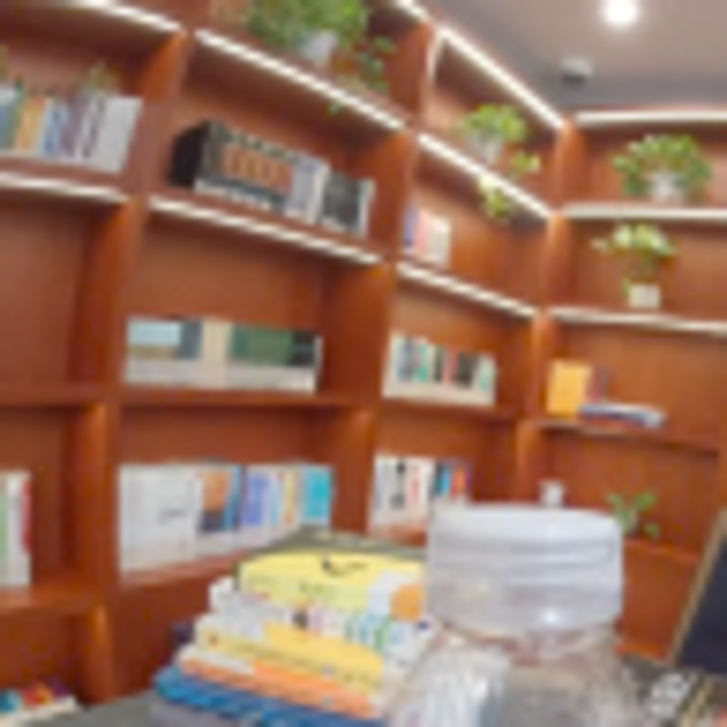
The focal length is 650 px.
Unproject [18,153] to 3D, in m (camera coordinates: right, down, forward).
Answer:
(-0.782, -0.508, 1.237)

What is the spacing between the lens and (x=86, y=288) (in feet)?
4.757

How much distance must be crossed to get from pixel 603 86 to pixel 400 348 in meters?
1.421

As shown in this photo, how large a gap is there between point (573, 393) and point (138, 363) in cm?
162.9

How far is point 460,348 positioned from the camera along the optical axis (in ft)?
8.112

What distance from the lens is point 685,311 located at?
7.254 feet

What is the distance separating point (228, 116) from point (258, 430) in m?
0.909

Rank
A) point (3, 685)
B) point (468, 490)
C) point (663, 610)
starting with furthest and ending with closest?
1. point (468, 490)
2. point (663, 610)
3. point (3, 685)

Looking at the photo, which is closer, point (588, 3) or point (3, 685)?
point (3, 685)

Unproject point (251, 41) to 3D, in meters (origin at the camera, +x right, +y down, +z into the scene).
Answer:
(-0.326, -0.842, 1.516)

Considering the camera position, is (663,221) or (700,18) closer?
(700,18)

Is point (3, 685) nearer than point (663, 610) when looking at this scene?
Yes

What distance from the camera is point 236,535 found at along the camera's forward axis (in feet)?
5.283

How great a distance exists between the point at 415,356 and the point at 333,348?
32.1 centimetres

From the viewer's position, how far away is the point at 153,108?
1.386m

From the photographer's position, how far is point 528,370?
8.217ft

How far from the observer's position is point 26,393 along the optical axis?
119.3cm

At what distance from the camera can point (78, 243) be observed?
147.5 cm

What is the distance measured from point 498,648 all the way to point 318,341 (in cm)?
180.0

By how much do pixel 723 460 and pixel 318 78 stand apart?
1.756m

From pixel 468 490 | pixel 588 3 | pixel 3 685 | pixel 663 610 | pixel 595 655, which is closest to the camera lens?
pixel 595 655

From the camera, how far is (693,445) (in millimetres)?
2149

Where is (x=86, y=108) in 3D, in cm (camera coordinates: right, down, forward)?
(-65.4, -61.1, 130.6)
